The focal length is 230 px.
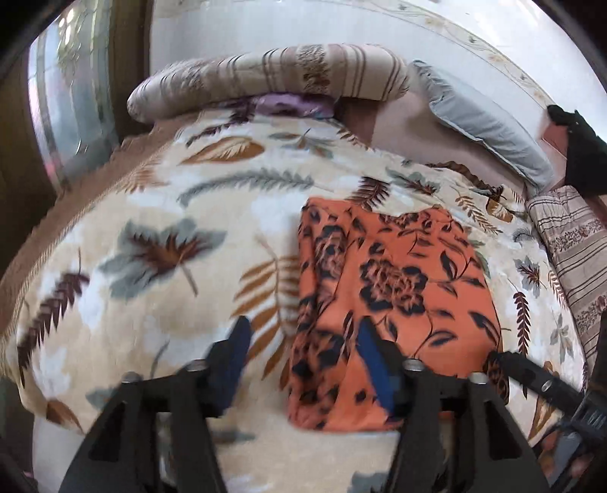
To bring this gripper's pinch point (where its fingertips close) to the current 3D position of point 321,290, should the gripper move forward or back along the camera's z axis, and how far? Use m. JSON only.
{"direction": "forward", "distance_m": 0.063}

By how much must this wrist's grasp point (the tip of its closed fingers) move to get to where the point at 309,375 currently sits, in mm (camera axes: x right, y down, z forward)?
(5, 50, 27)

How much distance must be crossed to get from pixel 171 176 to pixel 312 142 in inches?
12.61

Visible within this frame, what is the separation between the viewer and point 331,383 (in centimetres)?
14.8

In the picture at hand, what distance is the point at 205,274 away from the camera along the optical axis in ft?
0.76

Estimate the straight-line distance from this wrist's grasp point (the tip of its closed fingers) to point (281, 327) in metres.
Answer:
0.09

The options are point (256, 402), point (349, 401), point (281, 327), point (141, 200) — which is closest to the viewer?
point (349, 401)

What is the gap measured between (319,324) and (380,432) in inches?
4.73

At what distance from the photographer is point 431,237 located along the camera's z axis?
25.8 centimetres

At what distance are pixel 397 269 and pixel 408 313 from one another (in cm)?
5.1

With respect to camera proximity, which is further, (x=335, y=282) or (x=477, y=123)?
(x=477, y=123)

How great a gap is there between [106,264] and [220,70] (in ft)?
1.55

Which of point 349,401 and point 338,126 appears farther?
point 338,126

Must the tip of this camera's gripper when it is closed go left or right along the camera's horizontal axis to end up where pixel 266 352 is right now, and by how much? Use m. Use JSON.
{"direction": "left", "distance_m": 0.031}

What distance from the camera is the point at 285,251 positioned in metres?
0.28

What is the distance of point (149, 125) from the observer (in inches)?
20.29

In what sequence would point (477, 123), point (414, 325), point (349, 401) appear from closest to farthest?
point (349, 401)
point (414, 325)
point (477, 123)

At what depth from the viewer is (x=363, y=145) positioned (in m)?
0.54

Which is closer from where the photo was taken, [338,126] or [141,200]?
[141,200]

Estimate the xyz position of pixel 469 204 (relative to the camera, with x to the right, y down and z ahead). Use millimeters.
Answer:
(438, -148, 485)

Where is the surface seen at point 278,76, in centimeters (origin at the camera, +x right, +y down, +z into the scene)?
(-5.5, -41.2, 39.8)

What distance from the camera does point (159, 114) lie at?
477 millimetres

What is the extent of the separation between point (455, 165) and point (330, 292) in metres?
0.64

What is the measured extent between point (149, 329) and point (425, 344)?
25.1 cm

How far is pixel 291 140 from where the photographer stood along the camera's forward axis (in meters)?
0.48

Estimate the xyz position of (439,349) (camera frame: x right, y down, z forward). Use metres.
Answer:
(0.119, 0.078, 0.166)

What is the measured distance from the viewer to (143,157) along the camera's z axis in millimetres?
375
